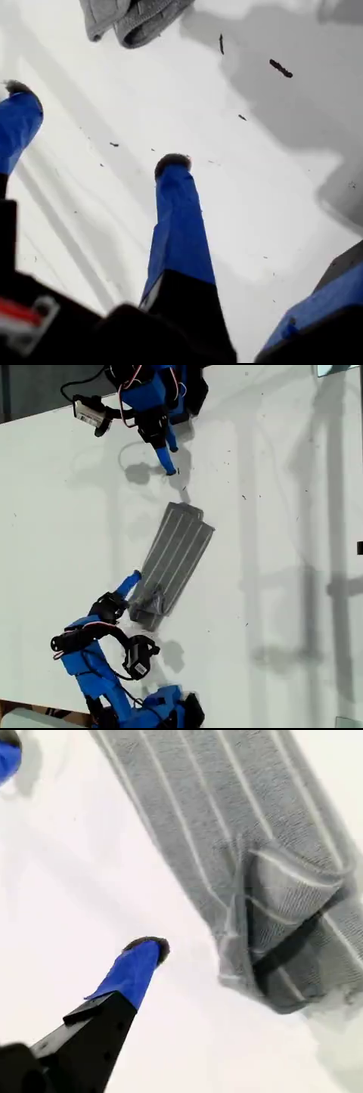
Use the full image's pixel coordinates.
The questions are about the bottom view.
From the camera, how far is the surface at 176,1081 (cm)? 24.8 cm
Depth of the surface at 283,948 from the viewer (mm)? 190 mm
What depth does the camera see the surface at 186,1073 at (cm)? 24.4 cm
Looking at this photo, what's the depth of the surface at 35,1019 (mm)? 316 mm
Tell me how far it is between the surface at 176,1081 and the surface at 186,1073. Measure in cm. 1.1 cm
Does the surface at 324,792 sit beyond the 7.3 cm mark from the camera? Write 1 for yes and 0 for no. 1
